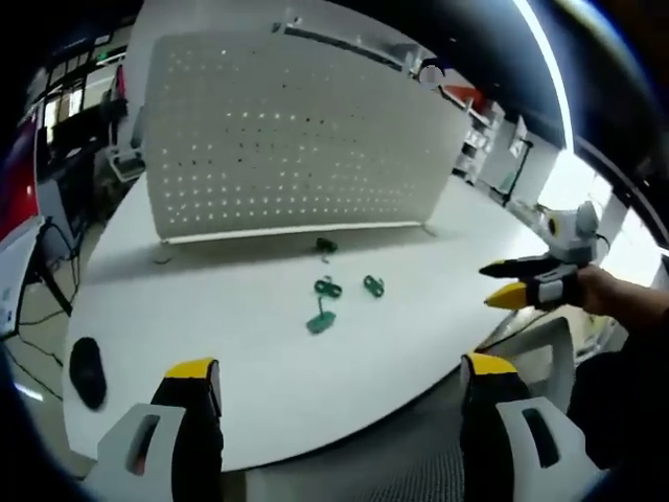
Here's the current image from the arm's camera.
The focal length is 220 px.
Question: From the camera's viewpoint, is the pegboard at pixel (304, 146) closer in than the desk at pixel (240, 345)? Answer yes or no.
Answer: no

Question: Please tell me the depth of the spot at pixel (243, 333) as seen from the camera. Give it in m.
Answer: Close to 0.261 meters.

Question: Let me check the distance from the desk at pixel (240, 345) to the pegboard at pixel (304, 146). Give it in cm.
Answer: It's about 32.4 centimeters.

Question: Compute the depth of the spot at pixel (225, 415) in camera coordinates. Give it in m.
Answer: The depth is 0.172 meters.

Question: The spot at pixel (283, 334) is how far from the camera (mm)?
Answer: Around 277 millimeters.

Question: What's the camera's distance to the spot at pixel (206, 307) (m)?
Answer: It's about 0.270 meters away.

